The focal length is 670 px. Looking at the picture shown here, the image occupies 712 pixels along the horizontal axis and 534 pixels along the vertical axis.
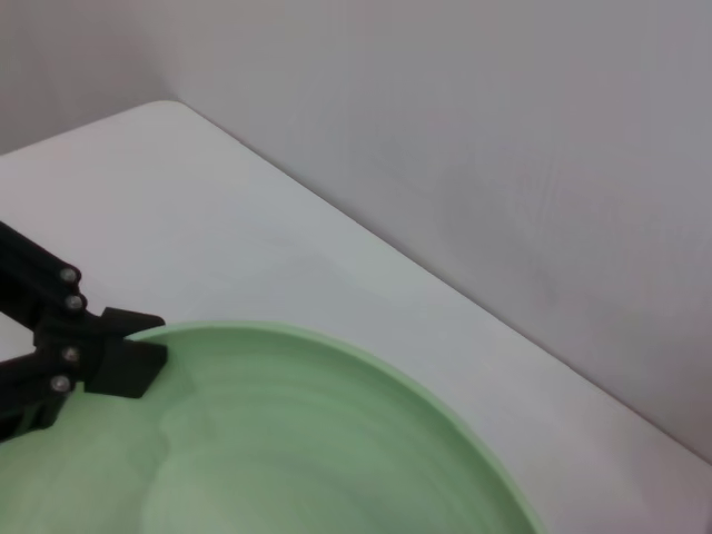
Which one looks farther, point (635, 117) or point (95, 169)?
point (95, 169)

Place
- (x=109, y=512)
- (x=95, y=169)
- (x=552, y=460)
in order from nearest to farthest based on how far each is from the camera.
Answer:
(x=109, y=512) → (x=552, y=460) → (x=95, y=169)

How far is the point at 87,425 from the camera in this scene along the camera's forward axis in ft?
0.974

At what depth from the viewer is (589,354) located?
47.1 cm

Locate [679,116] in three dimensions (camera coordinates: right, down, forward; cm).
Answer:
(15.9, -7.7, 34.2)

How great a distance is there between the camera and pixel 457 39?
409 mm

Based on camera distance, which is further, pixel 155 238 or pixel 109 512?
pixel 155 238

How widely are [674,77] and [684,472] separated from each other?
0.823 ft

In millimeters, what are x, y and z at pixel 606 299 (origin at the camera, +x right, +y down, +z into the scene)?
(156, 20, 435)

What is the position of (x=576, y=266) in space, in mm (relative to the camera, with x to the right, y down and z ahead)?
(138, -1, 438)

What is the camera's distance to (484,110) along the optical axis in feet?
1.390

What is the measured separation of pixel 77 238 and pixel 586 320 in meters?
0.389

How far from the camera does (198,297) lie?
1.642 ft

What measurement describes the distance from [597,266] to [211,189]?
0.333 m

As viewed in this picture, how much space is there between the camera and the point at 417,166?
1.613 feet

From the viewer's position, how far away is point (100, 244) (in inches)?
20.98

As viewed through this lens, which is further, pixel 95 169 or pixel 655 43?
pixel 95 169

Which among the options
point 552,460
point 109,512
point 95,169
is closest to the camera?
point 109,512

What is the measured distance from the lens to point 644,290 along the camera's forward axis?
0.411 metres

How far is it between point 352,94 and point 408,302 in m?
0.162

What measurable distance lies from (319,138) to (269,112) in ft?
0.197

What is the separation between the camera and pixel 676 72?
33.2 centimetres

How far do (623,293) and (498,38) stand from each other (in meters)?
0.173
